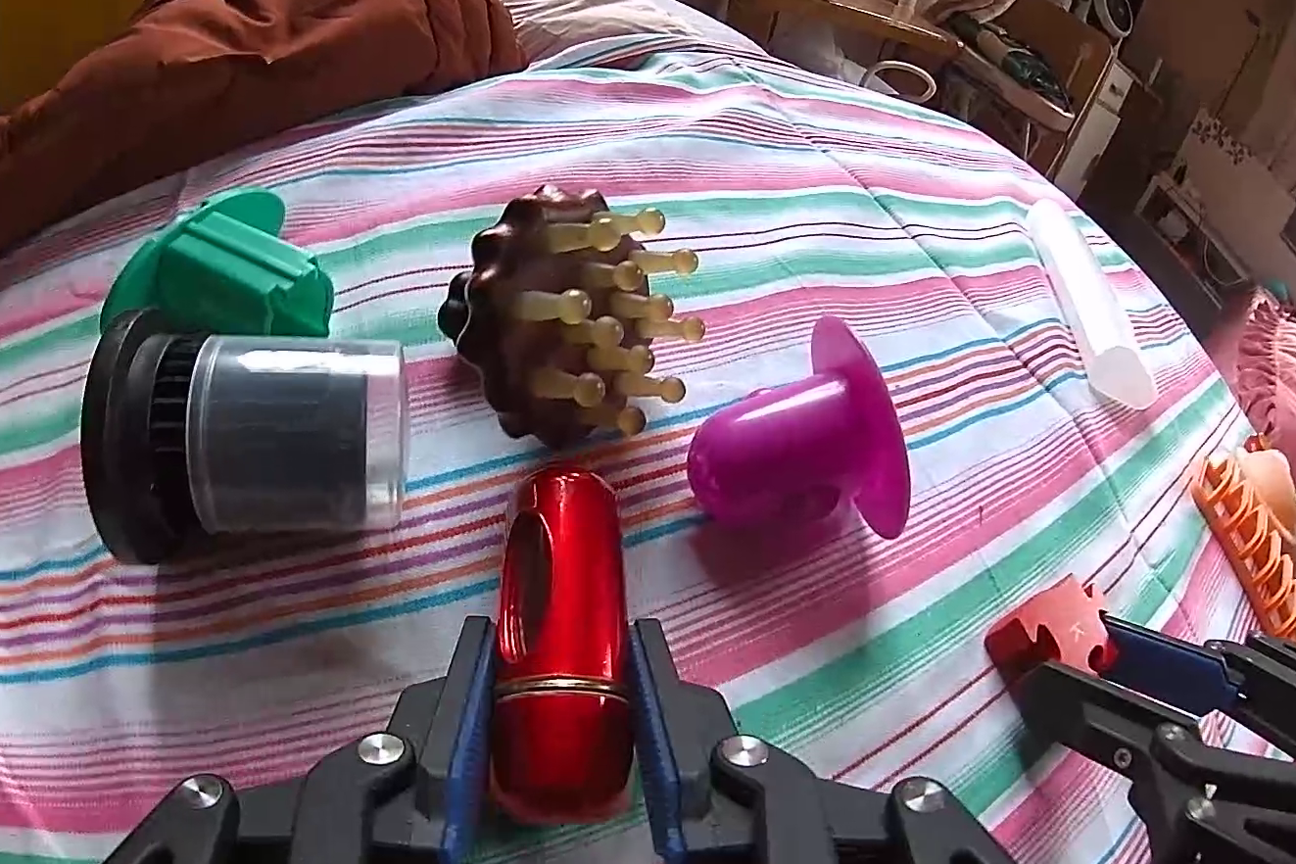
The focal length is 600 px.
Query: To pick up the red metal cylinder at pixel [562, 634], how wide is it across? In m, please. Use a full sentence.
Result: The red metal cylinder at pixel [562, 634] has a width of 0.024 metres.
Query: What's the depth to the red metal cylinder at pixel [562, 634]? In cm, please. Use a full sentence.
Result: The red metal cylinder at pixel [562, 634] appears at a camera distance of 10.5 centimetres.
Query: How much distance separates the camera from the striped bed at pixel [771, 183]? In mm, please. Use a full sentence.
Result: The estimated depth of the striped bed at pixel [771, 183] from the camera is 247 millimetres.
